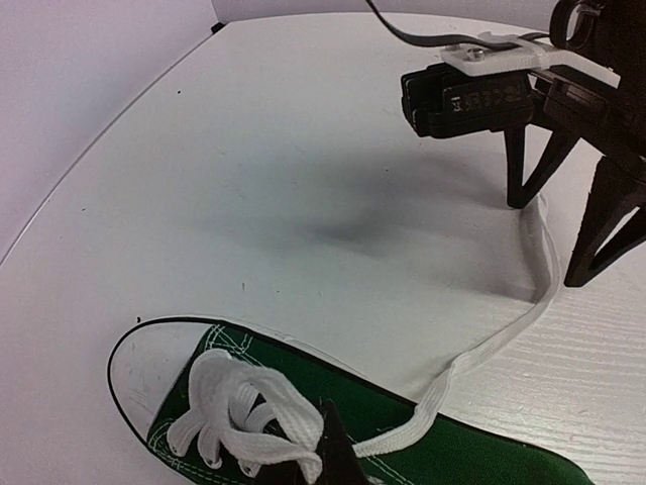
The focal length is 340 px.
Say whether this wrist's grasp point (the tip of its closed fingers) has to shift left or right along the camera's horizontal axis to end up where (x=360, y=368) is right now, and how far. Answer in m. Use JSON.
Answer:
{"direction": "right", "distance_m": 0.025}

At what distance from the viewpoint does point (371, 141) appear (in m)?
0.277

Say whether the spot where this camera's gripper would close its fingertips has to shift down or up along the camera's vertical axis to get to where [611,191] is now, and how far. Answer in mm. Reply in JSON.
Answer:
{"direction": "up", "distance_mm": 70}

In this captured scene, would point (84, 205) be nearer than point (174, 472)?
No

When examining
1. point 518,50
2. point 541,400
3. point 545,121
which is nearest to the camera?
point 518,50

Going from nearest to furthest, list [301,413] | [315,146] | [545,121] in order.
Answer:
[301,413], [545,121], [315,146]

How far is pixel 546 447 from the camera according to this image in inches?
4.91

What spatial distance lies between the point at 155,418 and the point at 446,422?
13.0cm

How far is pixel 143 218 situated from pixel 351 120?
20.6cm

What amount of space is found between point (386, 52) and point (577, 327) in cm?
35.9

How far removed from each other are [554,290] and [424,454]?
0.435 ft

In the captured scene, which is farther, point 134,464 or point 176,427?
point 134,464

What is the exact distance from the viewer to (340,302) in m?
0.199

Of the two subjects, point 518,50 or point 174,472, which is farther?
point 174,472

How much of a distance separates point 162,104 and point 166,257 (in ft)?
0.875

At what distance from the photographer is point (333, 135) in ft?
0.953

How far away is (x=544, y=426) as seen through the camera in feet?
0.430

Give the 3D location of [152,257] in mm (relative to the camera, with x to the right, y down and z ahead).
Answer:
(-127, 16, 249)

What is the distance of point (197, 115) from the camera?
1.195ft

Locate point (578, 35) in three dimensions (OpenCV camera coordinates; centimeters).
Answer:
(12.3, -9.3, 10.8)

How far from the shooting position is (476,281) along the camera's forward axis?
188 millimetres

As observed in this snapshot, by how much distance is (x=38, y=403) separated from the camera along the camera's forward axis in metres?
0.187

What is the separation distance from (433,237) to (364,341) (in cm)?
8.0

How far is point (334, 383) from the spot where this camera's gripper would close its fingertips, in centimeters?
5.1

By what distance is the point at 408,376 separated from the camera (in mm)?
166

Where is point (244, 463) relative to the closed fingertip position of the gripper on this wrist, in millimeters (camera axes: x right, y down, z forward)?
(-27, 35, 16)

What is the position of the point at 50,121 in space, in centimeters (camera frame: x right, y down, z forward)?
(-36.4, -15.8, 36.1)
